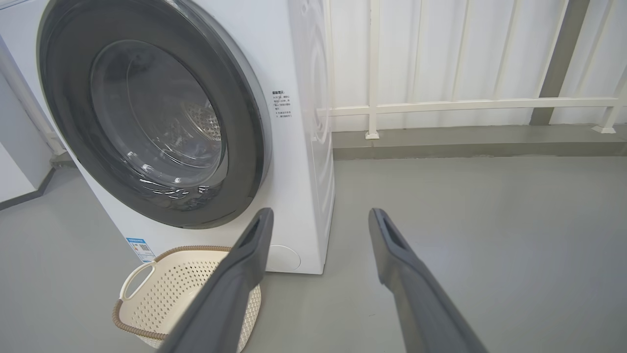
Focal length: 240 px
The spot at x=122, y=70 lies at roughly 45.0 centimetres from the camera.
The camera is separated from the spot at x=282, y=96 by 39.3 centimetres.
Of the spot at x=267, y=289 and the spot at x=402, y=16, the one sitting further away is the spot at x=402, y=16.
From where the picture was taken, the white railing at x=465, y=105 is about 103.0 centimetres away.
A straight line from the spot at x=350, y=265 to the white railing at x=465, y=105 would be 87.4 centimetres long.
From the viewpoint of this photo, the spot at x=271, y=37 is 35.4 centimetres away.
